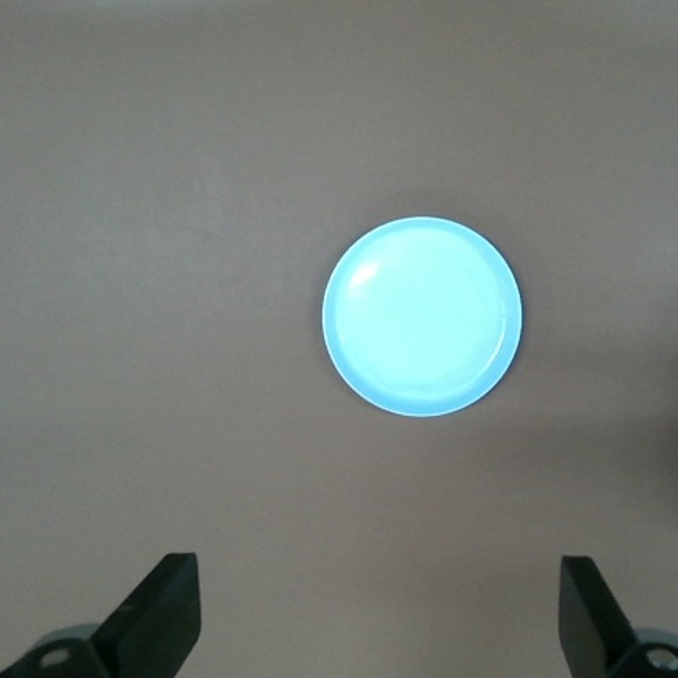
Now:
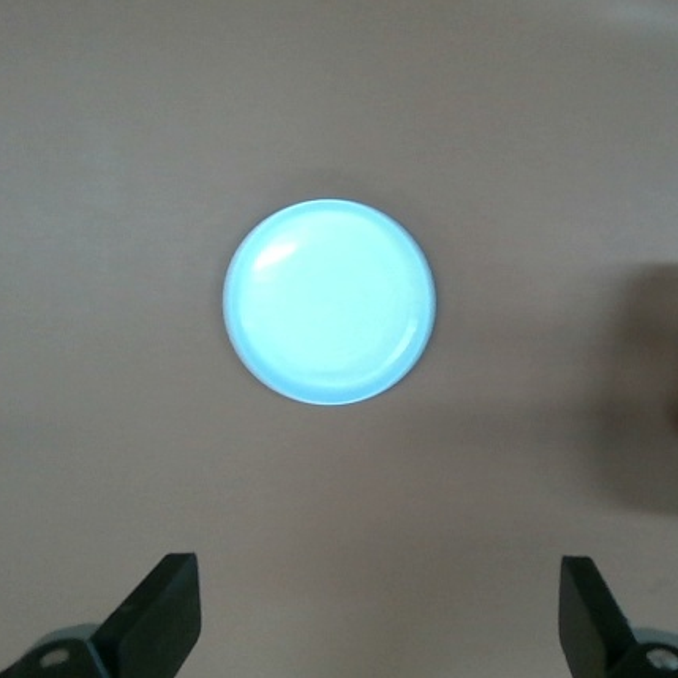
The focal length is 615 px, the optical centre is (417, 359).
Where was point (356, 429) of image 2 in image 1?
[445, 440]
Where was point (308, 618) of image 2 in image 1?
[397, 626]
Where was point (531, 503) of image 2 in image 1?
[623, 520]
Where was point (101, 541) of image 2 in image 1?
[206, 541]
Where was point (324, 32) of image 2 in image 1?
[417, 58]
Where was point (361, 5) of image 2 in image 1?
[452, 31]
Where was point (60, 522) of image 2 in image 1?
[170, 521]
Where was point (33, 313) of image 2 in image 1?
[151, 328]
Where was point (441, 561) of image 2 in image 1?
[529, 576]
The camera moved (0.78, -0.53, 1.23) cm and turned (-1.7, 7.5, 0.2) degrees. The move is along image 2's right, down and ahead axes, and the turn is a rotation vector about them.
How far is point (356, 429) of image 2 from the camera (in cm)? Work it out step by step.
Same point in image 1: (445, 440)
Lens distortion: small
Corrected for the turn = (445, 440) rotated by (1.7, -7.5, -0.2) degrees = (365, 422)
Parallax in x = 365 - 356 = 9 px, too small to triangulate
Depth by eye ≈ 59.4 cm
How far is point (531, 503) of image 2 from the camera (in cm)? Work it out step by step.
Same point in image 1: (623, 520)
Lens distortion: small
Corrected for the turn = (623, 520) rotated by (1.7, -7.5, -0.2) degrees = (536, 495)
Parallax in y = 495 - 503 = -8 px, too small to triangulate
Depth by eye ≈ 62.4 cm
